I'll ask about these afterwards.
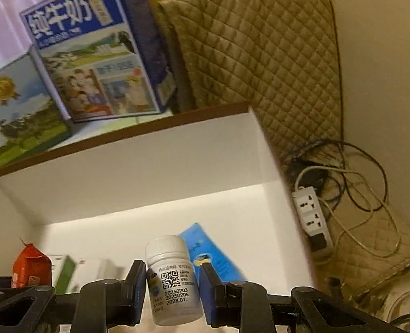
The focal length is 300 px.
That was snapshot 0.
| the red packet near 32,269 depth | 16 centimetres. |
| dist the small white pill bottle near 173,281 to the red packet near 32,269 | 11 centimetres. |
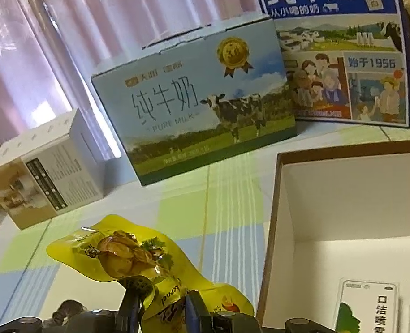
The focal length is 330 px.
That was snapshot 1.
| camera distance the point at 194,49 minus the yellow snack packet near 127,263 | 33 centimetres. |
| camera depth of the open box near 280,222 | 26 centimetres. |
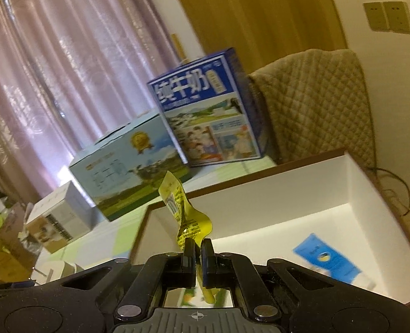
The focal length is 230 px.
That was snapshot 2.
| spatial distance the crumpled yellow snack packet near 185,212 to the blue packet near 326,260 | 26 centimetres. |
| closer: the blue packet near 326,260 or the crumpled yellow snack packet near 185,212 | The crumpled yellow snack packet. |
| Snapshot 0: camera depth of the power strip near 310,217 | 62 centimetres. |
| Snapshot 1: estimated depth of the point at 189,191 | 51 centimetres. |
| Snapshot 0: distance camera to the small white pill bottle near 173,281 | 12 centimetres. |
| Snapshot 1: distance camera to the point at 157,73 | 47 centimetres. |
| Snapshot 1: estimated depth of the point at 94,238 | 13 centimetres. |
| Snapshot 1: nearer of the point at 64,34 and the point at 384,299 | The point at 384,299. |
